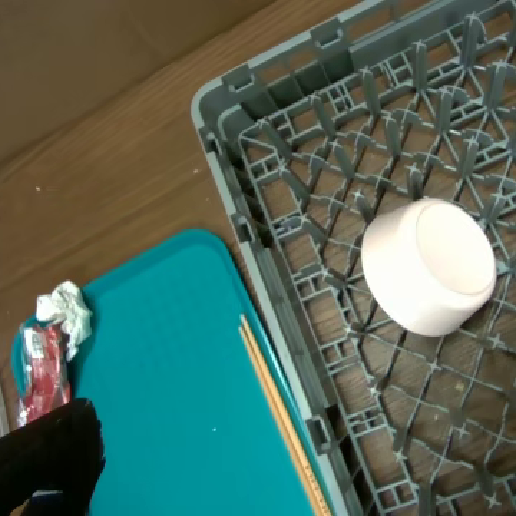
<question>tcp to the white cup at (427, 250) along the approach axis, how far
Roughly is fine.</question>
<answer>26 cm.</answer>
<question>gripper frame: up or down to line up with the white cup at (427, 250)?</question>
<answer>Down.</answer>
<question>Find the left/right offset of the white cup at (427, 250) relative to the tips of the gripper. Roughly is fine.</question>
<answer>Right: 8 cm.</answer>
